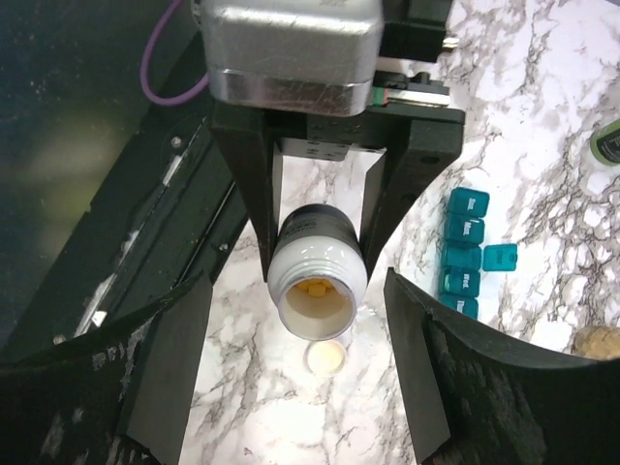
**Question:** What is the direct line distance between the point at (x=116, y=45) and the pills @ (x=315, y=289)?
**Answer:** ~426 millimetres

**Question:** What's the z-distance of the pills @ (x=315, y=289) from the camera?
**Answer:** ~183 millimetres

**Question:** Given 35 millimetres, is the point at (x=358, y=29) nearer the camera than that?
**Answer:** no

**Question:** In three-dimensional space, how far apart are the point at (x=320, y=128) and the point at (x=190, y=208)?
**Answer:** ~285 millimetres

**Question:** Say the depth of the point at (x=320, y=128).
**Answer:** ~168 millimetres

